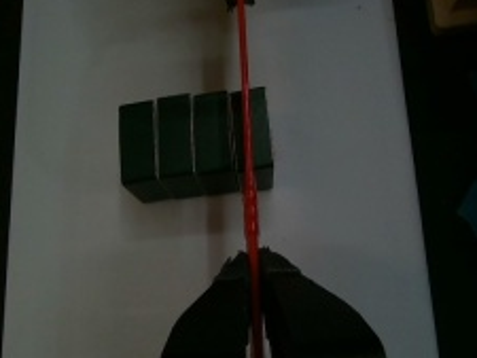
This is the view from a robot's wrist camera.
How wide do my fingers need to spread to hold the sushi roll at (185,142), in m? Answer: 0.020 meters
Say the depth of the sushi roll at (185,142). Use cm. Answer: 18.6 centimeters
